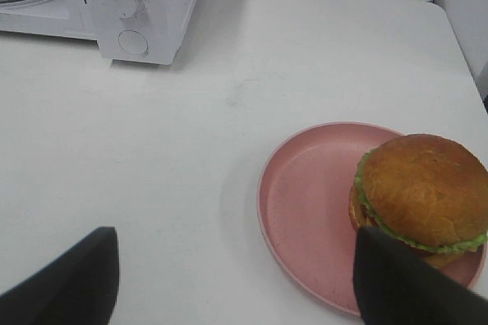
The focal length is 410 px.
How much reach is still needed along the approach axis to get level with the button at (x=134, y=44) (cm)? I'd say 41.7 cm.
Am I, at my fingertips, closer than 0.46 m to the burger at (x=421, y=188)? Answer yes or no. yes
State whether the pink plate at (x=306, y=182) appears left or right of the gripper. Pretty sure it's right.
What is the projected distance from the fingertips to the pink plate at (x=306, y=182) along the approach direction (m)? About 0.274 m along the axis.
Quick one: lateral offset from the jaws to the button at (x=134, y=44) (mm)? 118 mm left or so.
